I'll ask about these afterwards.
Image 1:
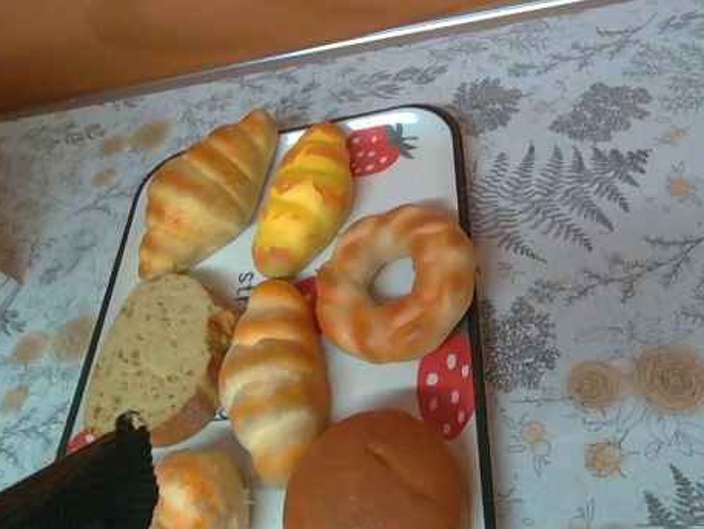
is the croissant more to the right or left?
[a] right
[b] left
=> b
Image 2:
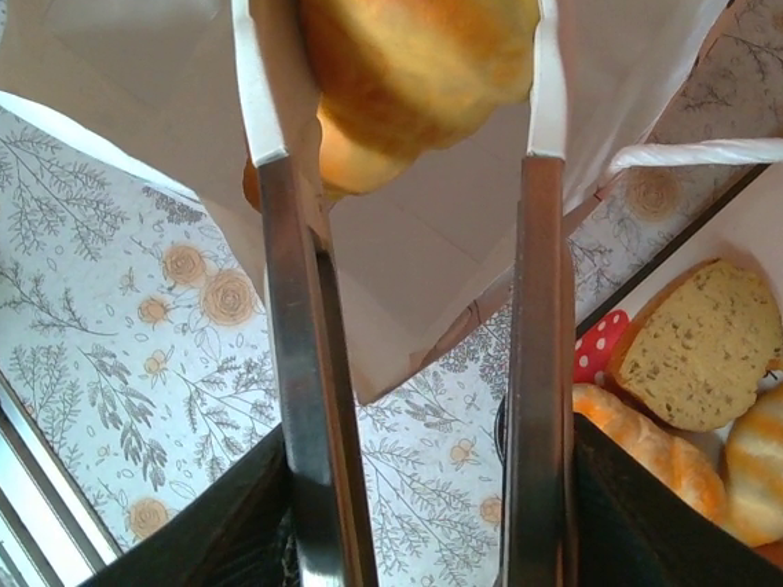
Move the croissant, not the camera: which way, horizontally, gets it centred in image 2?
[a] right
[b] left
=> b
